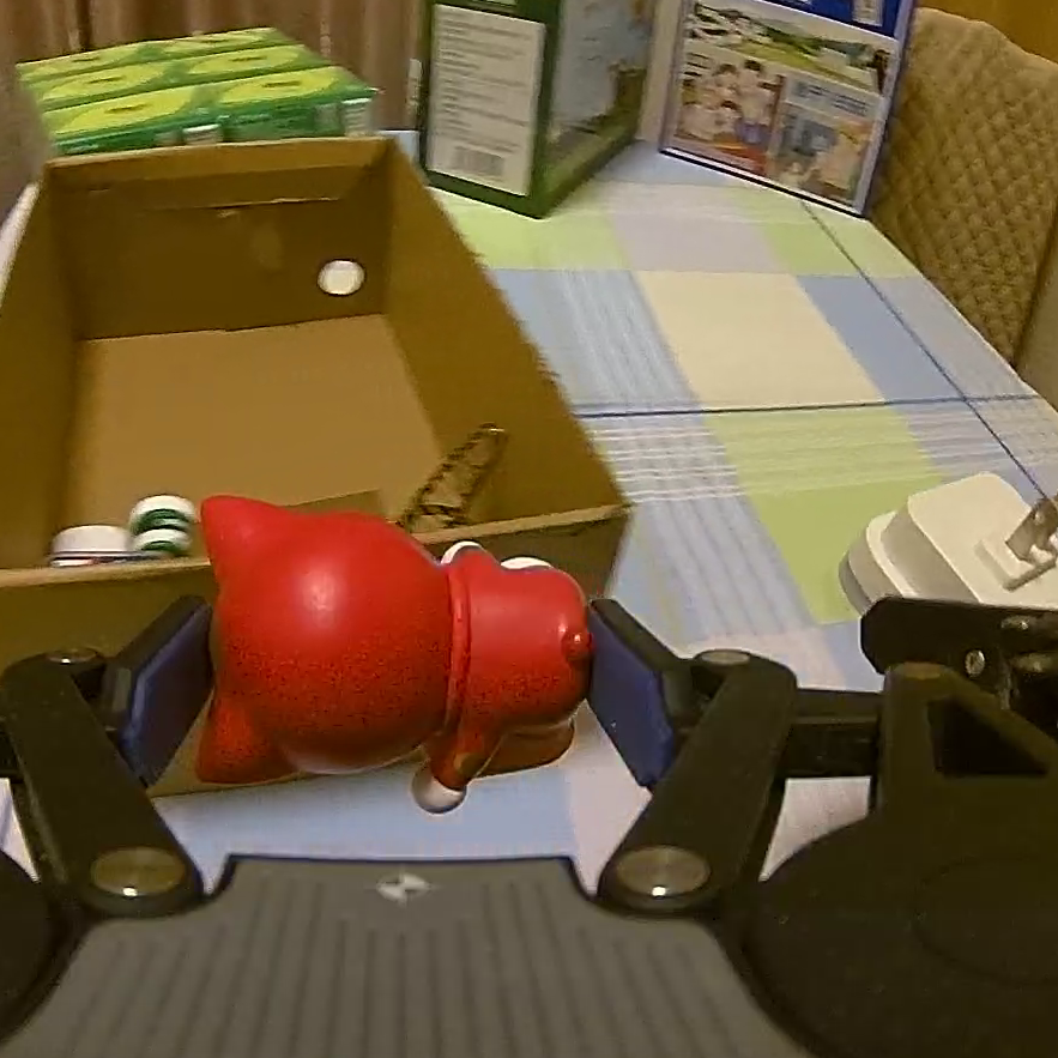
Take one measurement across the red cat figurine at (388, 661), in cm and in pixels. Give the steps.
Physical size ≈ 5.9 cm
Edges: (212, 638), (586, 688)
Size in the image = √((586 − 212)² + (688 − 638)²) = 377 px
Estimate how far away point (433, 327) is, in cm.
48.2
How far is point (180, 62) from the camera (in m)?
0.745
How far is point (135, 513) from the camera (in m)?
0.406
